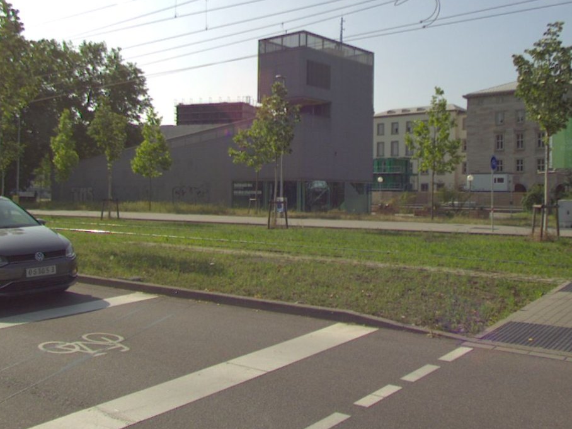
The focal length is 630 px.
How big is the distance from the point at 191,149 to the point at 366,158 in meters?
15.2

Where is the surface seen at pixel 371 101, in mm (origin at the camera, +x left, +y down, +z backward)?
(-7232, -9349, -53065)

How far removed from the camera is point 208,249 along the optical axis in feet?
47.3

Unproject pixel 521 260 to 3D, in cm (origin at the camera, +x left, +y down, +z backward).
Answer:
(-473, 89, -1274)

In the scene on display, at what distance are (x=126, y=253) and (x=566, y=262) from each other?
874 cm

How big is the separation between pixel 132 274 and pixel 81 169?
5991 centimetres

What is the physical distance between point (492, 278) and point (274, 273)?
334cm

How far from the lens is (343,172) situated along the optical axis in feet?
165

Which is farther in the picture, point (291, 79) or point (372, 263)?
point (291, 79)

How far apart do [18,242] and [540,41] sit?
15234 millimetres

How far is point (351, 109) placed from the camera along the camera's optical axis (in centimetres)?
5091

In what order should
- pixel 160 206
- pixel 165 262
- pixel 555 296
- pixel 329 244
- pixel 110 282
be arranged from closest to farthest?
pixel 555 296 < pixel 110 282 < pixel 165 262 < pixel 329 244 < pixel 160 206

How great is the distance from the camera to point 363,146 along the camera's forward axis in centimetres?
5230

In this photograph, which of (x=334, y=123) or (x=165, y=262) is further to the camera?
(x=334, y=123)

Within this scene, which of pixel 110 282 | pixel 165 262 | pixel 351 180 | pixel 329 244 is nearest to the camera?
pixel 110 282

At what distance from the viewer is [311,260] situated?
1183cm

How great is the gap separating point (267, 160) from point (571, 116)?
25058mm

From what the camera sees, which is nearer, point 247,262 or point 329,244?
point 247,262

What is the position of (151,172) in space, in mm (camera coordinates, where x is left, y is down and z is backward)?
(10757, -3255, -49925)

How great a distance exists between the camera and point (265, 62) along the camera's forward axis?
1912 inches

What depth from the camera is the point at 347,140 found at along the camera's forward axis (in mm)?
50614

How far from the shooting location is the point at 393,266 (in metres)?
10.7

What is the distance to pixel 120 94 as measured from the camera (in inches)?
3113
